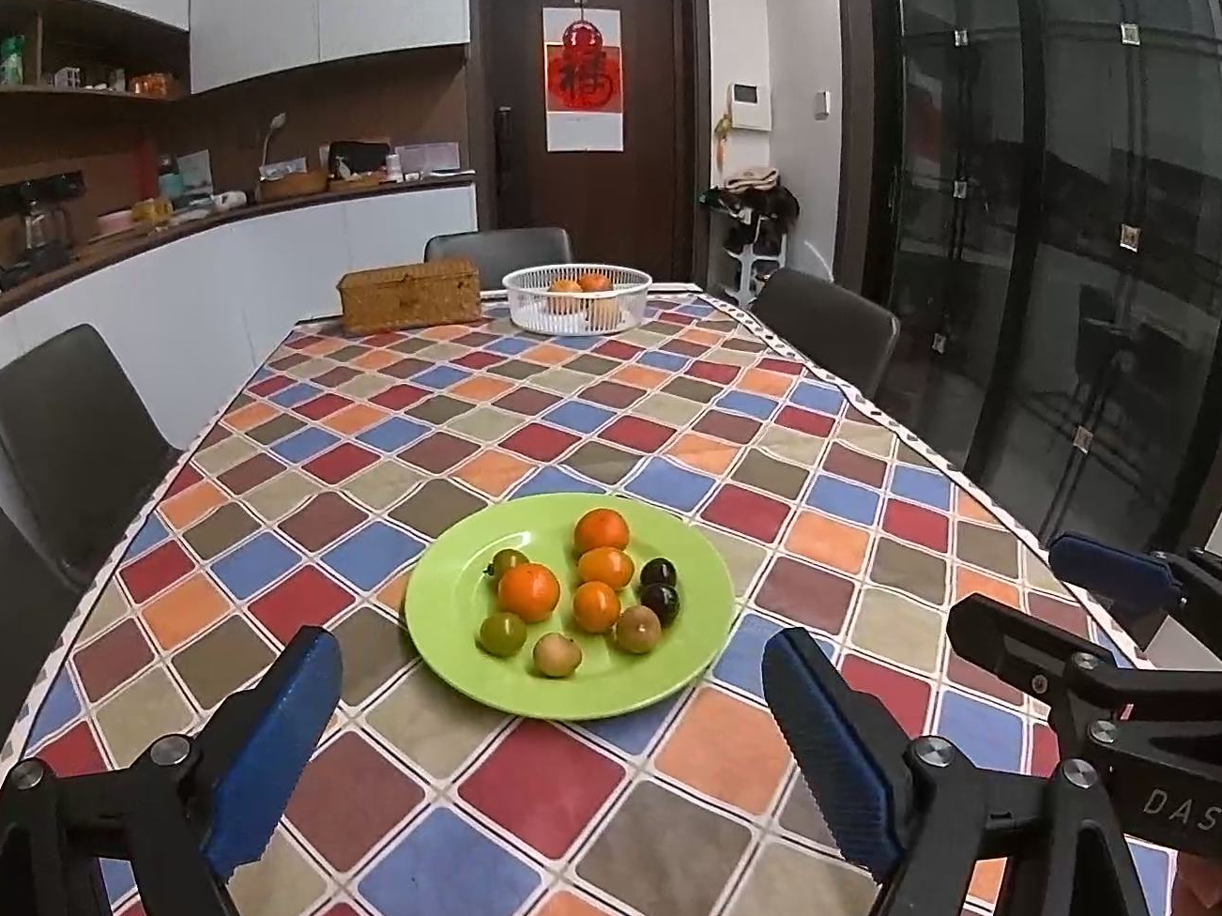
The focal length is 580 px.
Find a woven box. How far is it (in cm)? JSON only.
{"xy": [407, 297], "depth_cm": 96.7}
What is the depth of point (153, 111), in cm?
140.7
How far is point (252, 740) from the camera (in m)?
0.076
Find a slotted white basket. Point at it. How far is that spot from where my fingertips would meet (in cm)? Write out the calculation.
Where the fingertips would meet: pixel (551, 626), depth ≈ 13.1 cm
Slotted white basket: pixel (578, 297), depth ≈ 85.9 cm
Forward = object depth − fingertip depth = 85.9 − 13.1 = 72.8 cm
Right of the fingertips ≈ 4.0 cm
Down from the fingertips ≈ -31.0 cm
Distance = √(forward² + right² + down²) = √(72.8² + 4.0² + (-31.0)²) = 79.2 cm
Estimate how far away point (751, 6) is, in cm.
174.4
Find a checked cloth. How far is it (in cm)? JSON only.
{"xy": [464, 888], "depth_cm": 22.2}
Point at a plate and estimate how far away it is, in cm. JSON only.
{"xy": [454, 665], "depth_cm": 32.7}
